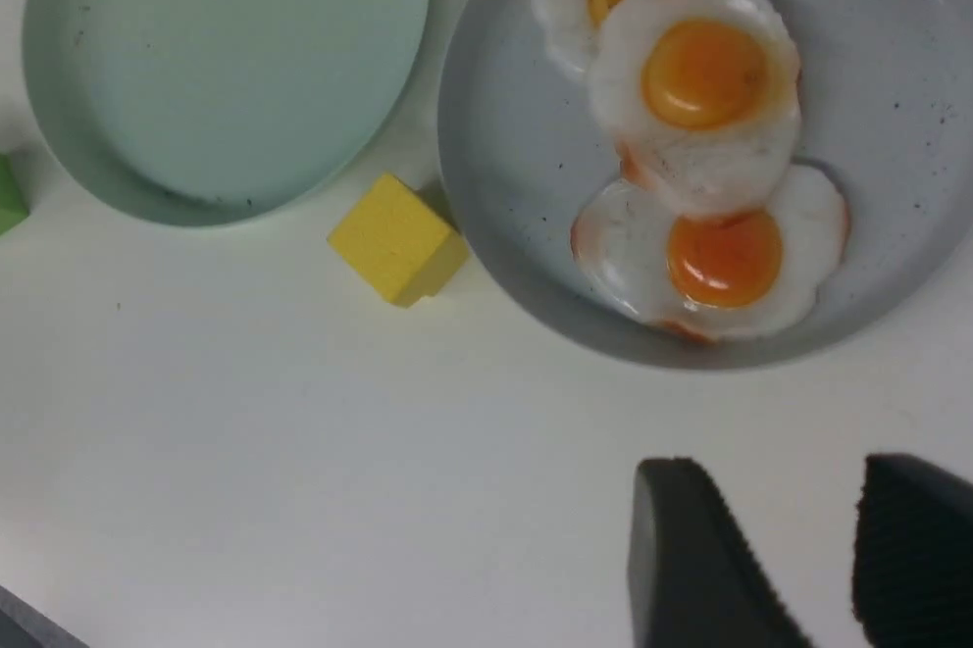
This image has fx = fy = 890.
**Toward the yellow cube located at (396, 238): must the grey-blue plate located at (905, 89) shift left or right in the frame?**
left

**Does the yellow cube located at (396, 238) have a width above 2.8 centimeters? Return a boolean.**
True

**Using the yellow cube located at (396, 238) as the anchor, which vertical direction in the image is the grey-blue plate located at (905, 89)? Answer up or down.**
up

